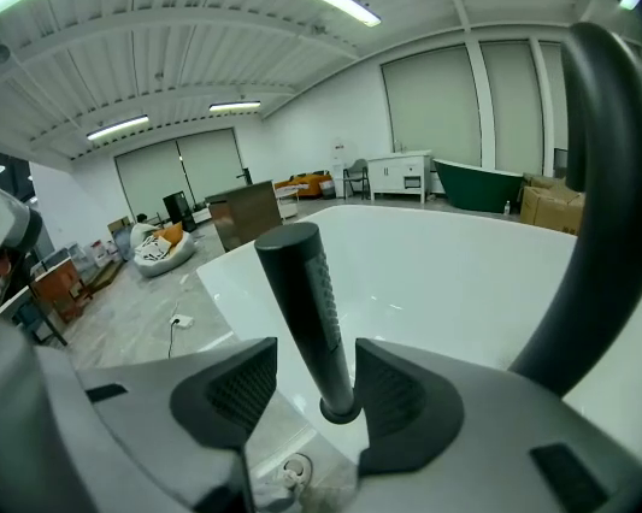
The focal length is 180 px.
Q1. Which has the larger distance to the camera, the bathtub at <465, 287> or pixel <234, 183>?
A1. Pixel <234, 183>

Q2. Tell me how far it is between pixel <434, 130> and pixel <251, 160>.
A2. ~498 cm

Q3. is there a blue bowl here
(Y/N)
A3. N

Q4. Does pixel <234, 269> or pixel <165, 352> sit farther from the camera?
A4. Pixel <165, 352>

